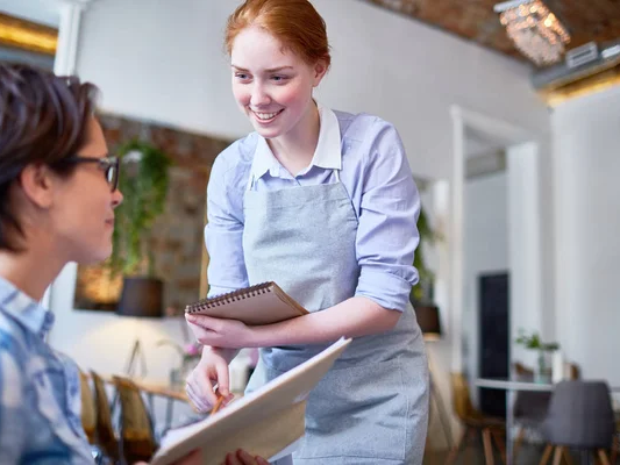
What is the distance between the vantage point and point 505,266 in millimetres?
9527

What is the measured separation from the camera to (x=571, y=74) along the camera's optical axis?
23.7 feet

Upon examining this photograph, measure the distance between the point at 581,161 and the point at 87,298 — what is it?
5.58 m

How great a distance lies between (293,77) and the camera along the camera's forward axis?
1.19 m

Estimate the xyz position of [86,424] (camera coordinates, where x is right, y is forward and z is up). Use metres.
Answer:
(-1.15, 3.54, -0.99)

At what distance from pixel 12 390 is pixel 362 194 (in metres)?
0.75

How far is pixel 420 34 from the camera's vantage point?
260 inches

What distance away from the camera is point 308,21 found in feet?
4.01

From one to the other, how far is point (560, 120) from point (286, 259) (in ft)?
24.2

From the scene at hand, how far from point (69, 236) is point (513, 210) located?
297 inches

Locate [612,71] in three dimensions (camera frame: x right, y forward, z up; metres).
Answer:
(3.14, 7.27, 1.67)

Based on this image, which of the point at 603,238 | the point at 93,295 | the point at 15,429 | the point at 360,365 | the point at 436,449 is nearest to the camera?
the point at 15,429

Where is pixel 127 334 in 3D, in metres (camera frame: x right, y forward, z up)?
(-1.24, 4.67, -0.69)

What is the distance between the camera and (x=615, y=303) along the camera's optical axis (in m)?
7.20

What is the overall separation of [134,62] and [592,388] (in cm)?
375

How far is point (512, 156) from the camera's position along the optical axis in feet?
26.0

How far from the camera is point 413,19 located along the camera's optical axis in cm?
653

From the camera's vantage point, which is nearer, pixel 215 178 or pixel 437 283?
pixel 215 178

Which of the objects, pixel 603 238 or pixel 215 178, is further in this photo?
pixel 603 238

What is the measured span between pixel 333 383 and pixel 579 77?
711 cm

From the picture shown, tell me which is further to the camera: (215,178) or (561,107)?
(561,107)

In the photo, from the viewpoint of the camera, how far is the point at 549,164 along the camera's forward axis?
25.7ft

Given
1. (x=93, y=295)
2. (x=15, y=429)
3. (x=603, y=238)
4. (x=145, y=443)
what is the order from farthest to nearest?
(x=603, y=238), (x=93, y=295), (x=145, y=443), (x=15, y=429)
